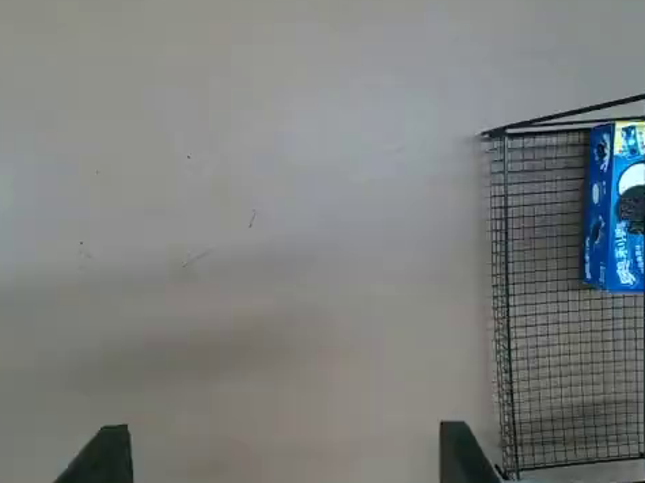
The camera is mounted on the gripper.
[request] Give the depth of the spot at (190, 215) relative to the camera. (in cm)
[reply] Approx. 58.3 cm
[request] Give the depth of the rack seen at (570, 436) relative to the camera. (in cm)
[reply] Approx. 61.5 cm
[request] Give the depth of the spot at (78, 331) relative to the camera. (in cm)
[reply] Approx. 59.3 cm
